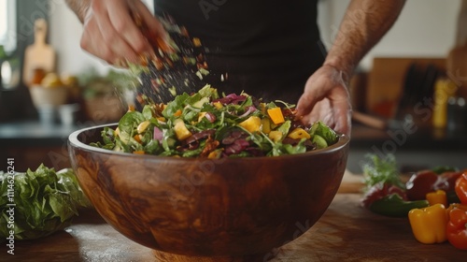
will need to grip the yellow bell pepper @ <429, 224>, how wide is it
About 0.06 m.

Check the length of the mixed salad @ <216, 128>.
About 0.32 m.

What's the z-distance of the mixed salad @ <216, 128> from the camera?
About 1.19 m.

